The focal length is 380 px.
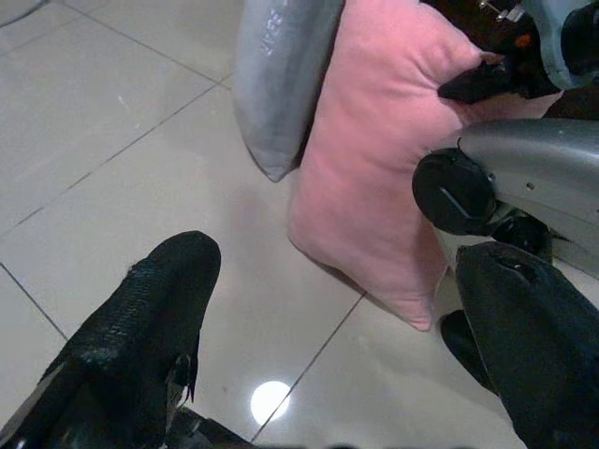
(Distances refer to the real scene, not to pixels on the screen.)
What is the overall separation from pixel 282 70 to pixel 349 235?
27.0 centimetres

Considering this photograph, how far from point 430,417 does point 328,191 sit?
0.360 meters

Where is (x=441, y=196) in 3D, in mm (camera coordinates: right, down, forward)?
(131, -27, 364)

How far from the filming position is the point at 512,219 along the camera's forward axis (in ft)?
1.118

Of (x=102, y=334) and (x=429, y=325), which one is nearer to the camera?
(x=102, y=334)

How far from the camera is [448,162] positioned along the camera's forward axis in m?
0.347

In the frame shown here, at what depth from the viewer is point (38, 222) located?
711mm

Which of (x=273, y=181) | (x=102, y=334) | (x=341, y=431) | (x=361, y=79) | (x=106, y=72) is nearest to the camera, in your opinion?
(x=102, y=334)

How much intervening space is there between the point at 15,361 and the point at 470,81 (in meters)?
0.713

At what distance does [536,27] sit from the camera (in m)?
0.280

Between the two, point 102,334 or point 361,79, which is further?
point 361,79

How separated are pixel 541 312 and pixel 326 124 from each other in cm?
46.0

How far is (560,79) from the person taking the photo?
0.285 meters

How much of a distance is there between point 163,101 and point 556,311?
93.2cm

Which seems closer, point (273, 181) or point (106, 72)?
point (273, 181)

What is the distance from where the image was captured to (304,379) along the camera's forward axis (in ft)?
1.931

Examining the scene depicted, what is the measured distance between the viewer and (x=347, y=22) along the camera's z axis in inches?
17.73

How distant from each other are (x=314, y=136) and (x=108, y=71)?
2.228ft

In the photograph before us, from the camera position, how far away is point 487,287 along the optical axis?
8.6 cm

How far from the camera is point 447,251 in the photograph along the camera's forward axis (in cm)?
42.8

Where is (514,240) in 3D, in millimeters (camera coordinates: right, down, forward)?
(188, 14, 340)

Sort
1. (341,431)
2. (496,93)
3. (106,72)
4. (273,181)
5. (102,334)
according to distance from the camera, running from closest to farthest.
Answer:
(102,334)
(496,93)
(341,431)
(273,181)
(106,72)

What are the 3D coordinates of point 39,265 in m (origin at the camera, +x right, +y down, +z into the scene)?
(-0.458, 0.070, 0.660)
